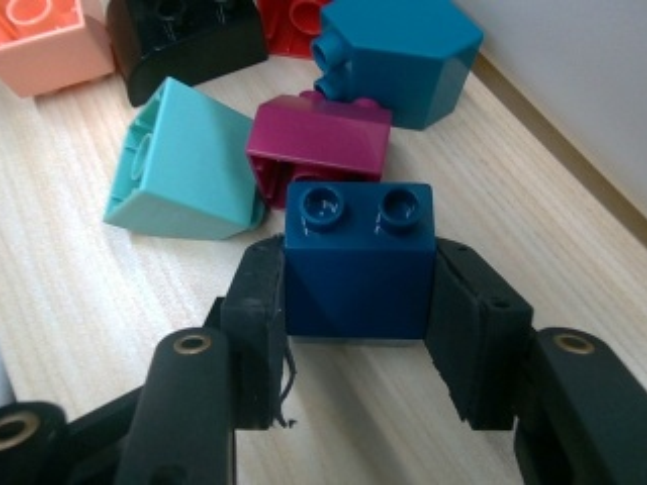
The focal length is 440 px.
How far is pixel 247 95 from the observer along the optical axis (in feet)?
0.469

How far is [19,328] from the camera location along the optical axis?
11.9 cm

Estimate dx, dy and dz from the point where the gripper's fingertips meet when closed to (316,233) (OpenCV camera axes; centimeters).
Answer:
(-0.8, -0.8, -2.9)

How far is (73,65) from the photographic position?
5.28 inches

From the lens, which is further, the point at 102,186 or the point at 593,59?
the point at 102,186

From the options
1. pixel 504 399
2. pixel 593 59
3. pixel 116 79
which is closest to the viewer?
pixel 504 399

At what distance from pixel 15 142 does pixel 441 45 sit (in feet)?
0.438

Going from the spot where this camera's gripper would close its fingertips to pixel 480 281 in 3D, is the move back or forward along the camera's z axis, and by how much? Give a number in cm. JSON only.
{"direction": "back", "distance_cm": 3.9}

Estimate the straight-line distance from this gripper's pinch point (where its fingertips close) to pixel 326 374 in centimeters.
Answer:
2.8

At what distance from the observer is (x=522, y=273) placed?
0.121 m

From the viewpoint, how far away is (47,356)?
116 millimetres

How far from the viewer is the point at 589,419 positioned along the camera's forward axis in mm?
50

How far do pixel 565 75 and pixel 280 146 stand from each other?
0.075 m

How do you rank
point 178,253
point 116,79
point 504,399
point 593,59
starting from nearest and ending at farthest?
1. point 504,399
2. point 593,59
3. point 178,253
4. point 116,79

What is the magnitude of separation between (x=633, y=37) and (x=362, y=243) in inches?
2.90

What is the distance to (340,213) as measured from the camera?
0.265 feet

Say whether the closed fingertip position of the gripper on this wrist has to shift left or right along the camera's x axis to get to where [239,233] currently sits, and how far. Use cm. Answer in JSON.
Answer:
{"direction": "left", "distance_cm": 3.1}

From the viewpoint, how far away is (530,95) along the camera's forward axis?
12.5 centimetres

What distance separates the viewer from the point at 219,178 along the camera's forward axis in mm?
111

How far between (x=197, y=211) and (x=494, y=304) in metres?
0.071

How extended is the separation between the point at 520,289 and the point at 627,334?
0.028 meters

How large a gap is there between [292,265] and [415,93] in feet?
0.218

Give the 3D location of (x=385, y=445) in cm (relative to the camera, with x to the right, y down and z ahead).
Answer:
(1.5, 5.0, 10.8)

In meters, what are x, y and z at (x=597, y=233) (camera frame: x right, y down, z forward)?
(0.077, -0.003, 0.124)

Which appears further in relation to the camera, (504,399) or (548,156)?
(548,156)

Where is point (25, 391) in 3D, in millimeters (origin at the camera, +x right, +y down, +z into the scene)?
(-78, 39, 113)
